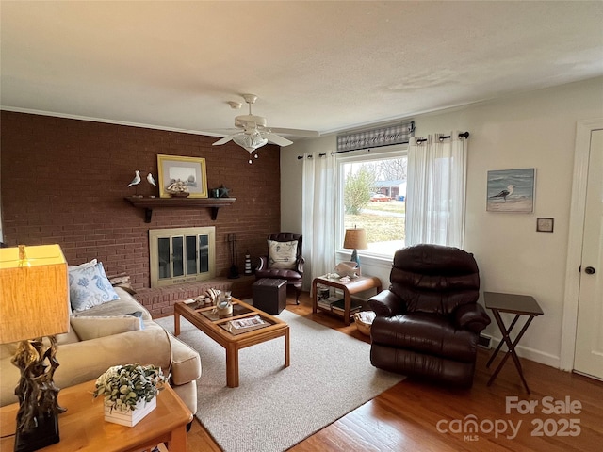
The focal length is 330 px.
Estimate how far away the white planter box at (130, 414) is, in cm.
133.5
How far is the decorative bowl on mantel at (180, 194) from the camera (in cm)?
454.1
